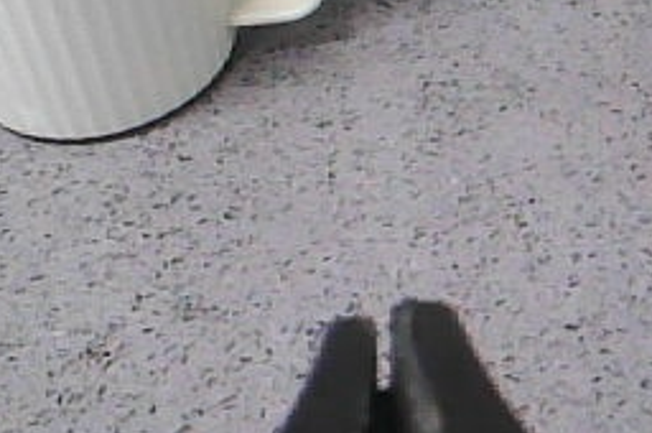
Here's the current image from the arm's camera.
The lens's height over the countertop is 0.220 m.
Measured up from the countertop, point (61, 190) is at 0.000 m.
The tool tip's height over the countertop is 0.121 m.
